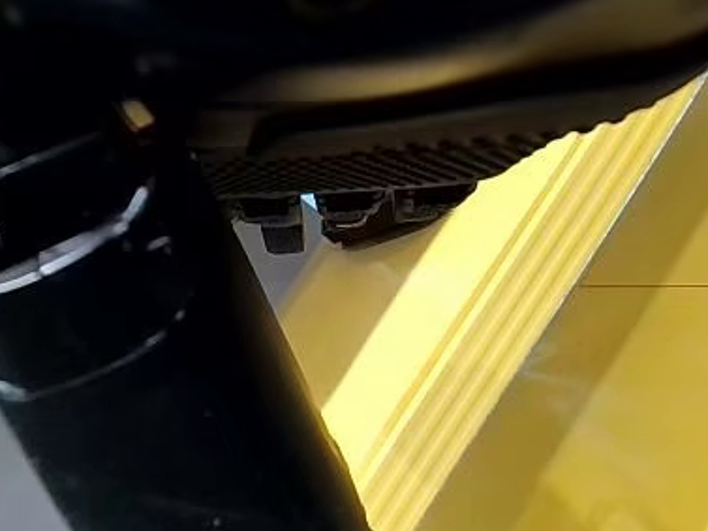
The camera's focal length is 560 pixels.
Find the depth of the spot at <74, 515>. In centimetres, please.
5.6 centimetres.
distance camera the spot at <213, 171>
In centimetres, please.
7.1 centimetres.
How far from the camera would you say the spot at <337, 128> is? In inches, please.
2.5 inches.
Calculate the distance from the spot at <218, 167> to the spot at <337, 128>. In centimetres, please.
1.6 centimetres.
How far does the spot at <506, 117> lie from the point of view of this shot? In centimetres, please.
6.7 centimetres.
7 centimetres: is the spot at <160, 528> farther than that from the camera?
No.
